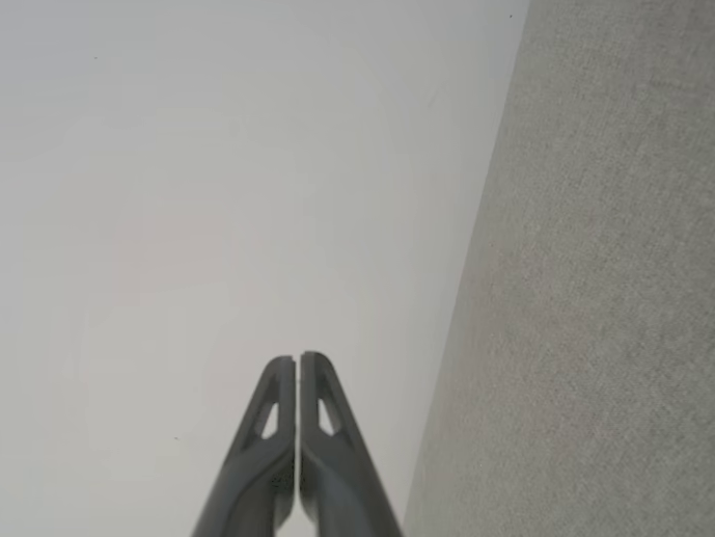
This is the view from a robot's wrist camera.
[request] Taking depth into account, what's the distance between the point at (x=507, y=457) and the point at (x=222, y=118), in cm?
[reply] About 38.3 centimetres
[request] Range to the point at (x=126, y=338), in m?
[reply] About 0.563 metres
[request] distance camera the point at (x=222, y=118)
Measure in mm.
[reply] About 495 millimetres
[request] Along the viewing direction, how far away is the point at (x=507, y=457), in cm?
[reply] About 32.9 centimetres
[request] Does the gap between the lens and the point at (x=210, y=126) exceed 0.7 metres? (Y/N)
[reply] N
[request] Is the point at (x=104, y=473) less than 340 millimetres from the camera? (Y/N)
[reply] N
